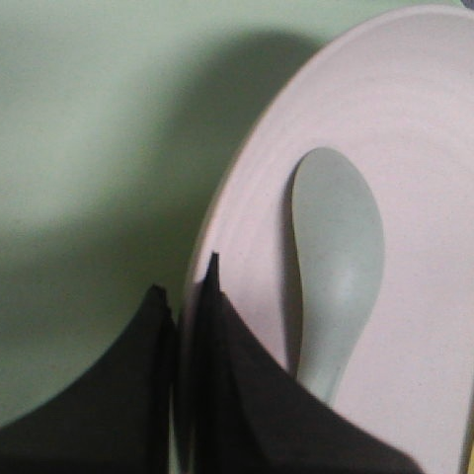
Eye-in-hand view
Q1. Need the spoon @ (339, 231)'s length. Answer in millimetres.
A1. 81

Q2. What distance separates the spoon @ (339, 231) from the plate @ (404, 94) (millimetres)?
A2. 61

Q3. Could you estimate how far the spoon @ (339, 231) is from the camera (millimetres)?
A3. 175

